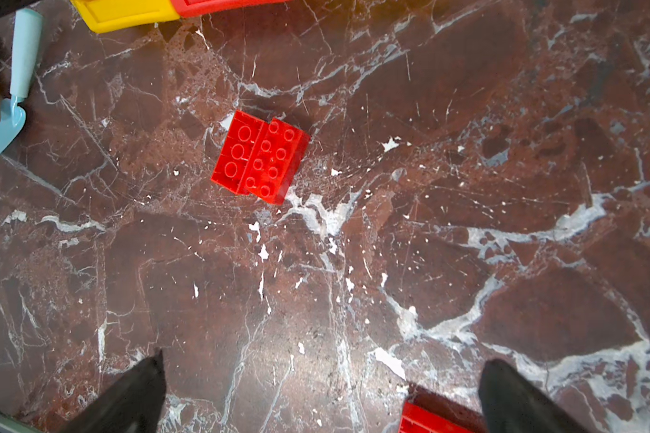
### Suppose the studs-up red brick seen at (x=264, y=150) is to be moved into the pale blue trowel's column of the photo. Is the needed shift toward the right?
no

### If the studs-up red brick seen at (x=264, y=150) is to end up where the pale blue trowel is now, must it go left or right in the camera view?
left

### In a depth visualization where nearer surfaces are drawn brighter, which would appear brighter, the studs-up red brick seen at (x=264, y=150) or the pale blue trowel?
the studs-up red brick

